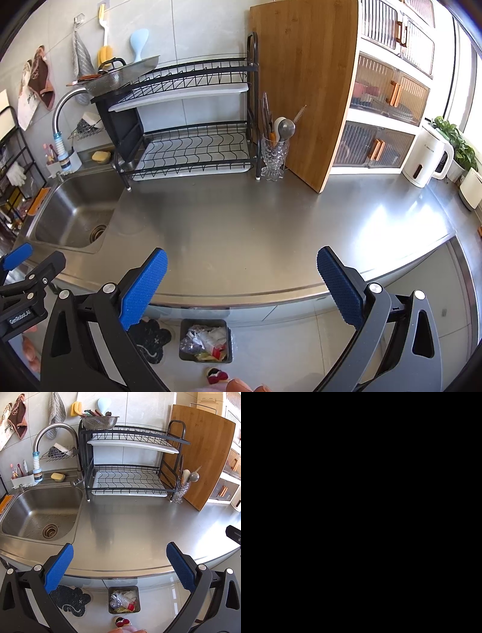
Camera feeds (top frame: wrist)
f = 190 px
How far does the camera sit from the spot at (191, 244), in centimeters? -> 39 centimeters from the camera.
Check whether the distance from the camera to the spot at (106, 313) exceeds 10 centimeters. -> No
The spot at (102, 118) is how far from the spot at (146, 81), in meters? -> I get 0.21 meters.
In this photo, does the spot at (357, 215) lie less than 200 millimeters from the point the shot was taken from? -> No
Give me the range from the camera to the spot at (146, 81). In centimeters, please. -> 29 centimeters.
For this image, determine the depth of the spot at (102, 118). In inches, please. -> 15 inches.
